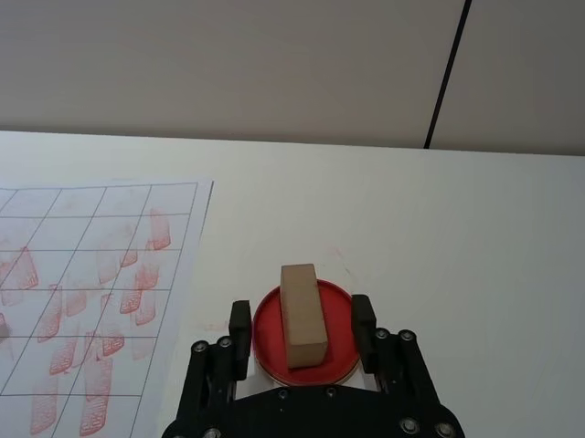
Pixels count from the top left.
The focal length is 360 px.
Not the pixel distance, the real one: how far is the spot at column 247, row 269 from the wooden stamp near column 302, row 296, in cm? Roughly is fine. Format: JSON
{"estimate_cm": 8}

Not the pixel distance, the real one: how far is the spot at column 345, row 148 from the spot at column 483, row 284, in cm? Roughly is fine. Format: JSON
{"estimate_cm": 15}

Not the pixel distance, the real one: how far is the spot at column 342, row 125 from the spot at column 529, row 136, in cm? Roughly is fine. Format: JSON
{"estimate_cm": 15}

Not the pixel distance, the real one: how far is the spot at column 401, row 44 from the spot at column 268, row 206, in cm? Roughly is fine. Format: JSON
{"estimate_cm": 15}

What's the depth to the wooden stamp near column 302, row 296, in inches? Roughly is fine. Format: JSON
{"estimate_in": 7}

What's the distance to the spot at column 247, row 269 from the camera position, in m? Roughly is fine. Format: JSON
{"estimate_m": 0.25}

